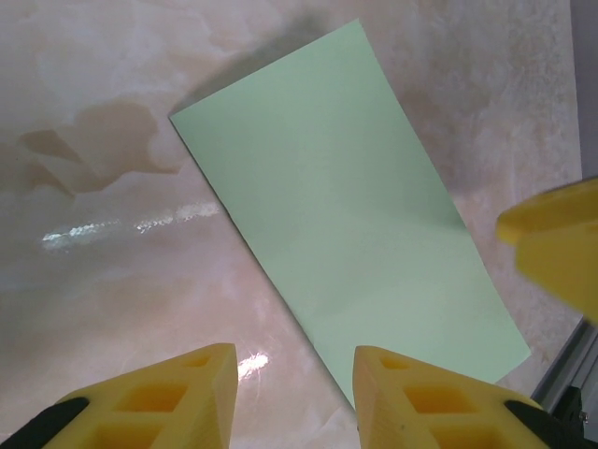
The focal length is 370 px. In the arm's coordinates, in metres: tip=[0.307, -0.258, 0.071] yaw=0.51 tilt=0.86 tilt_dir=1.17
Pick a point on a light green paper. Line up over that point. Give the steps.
Light green paper: pixel (310, 153)
Spot straight below the gripper: (189, 322)
Gap right in the image ≈ 0.045 m
Gap up in the image ≈ 0.068 m
Image right, in the arm's axes = (cos(yaw), sin(yaw)) = (cos(0.51), sin(0.51)) = (0.873, 0.488)
Image up, in the arm's axes = (-sin(yaw), cos(yaw)) = (-0.488, 0.873)
Move = gap right × image right + gap up × image up = 0.045 × (0.873, 0.488) + 0.068 × (-0.488, 0.873) = (0.006, 0.081) m
New position = tip + move = (0.307, -0.258) + (0.006, 0.081) = (0.313, -0.177) m
Distance to move = √(0.006² + 0.081²) = 0.081 m
Lined up before the move (within 0.02 m)? 0.081 ≥ 0.02, so no
